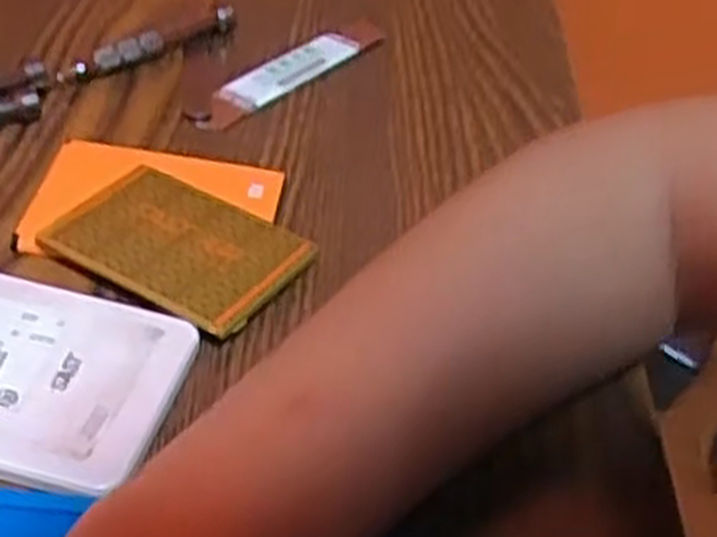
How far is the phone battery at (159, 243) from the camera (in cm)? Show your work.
Edge pixels: (37, 237), (315, 257)
Physical size ≈ 9.0 cm
Size in the image = √((315 - 37)² + (257 - 237)²) = 279 px
Focal length ≈ 1040 px
Distance = focal length · physical size / size in the image = 1040 · 9.0 / 279 = 33.5 cm
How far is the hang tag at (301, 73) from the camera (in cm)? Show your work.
Edge pixels: (198, 123), (380, 32)
Physical size ≈ 8.5 cm
Size in the image = √((380 - 198)² + (123 - 32)²) = 203 px
Distance = focal length · physical size / size in the image = 1040 · 8.5 / 203 = 43.5 cm
